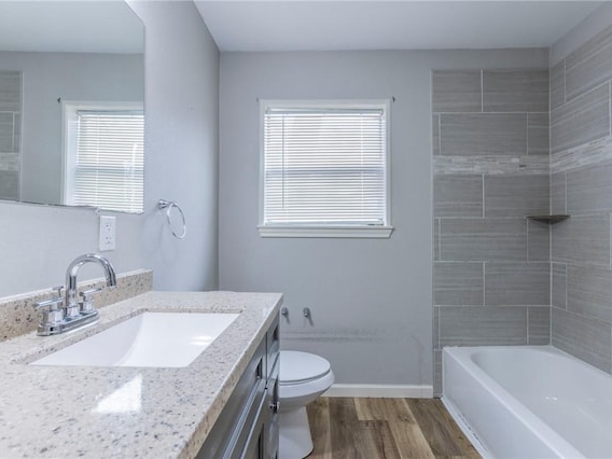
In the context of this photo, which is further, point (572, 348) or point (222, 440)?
point (572, 348)

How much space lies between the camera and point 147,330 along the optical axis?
1.07m

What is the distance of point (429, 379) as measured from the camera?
90.7 inches

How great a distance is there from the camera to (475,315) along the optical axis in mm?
2300

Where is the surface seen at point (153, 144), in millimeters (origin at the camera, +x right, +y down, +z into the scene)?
(-646, -359, 1451)

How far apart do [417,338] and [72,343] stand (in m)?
2.06

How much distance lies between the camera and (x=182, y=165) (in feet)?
5.83

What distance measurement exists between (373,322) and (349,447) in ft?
2.58

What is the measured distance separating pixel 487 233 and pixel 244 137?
1.83 metres

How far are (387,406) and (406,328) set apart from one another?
0.52m

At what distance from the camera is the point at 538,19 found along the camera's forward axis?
2.02 metres

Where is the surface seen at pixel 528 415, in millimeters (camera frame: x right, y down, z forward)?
(939, 783, 1393)

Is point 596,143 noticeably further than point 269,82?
No

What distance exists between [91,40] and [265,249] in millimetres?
1557

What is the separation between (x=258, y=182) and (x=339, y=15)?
1.16m

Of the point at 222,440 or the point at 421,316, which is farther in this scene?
the point at 421,316

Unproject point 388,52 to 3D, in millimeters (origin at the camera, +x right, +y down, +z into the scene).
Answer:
(580, -1242, 2343)

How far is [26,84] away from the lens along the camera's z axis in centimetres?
84

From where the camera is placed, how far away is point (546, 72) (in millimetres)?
2293

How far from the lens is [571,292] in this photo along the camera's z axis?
2103 mm

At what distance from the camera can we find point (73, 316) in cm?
88
